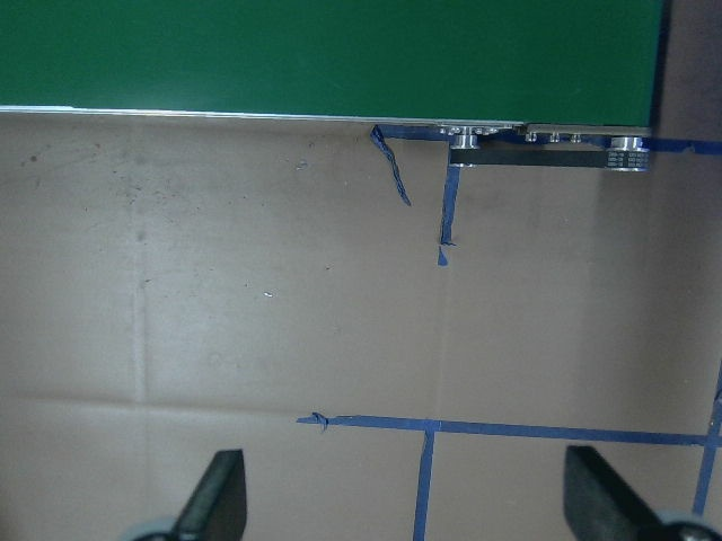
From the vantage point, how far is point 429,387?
1.442 ft

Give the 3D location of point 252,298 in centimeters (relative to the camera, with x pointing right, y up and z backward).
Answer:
(-9.1, -2.3, -43.0)

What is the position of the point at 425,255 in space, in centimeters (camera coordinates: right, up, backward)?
(5.0, 1.2, -42.0)

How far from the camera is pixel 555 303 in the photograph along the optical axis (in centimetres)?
42.4

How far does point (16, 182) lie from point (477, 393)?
0.41 m

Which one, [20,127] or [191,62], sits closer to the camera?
[191,62]

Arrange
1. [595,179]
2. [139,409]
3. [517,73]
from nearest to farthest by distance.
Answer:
[517,73], [595,179], [139,409]

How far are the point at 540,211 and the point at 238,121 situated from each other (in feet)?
0.80

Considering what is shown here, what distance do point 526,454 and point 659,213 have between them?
0.23 metres

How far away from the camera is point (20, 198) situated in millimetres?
419

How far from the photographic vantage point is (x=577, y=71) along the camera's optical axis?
1.067 feet

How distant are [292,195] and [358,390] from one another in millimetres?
171

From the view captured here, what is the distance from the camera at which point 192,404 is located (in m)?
0.45

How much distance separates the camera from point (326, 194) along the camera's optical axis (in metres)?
0.41

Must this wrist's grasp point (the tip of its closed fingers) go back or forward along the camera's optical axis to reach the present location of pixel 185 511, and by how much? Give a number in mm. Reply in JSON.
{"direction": "back", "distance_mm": 46}

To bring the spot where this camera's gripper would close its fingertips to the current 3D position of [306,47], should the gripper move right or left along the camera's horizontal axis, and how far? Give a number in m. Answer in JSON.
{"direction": "left", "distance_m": 0.047}

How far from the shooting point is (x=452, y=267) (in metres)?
0.42

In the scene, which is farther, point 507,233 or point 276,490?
point 276,490

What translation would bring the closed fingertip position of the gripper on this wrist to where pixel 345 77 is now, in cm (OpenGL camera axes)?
(-2.3, 17.9, -17.0)

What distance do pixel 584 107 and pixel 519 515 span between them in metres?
0.34

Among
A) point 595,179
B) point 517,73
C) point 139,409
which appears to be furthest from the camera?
point 139,409

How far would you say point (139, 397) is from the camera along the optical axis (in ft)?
1.47

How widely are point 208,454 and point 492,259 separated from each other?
0.29 metres

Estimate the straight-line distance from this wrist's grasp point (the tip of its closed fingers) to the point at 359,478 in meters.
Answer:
0.32

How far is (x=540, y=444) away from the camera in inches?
17.56

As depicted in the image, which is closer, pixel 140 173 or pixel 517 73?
pixel 517 73

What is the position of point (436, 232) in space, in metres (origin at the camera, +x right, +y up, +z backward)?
(0.058, 0.030, -0.416)
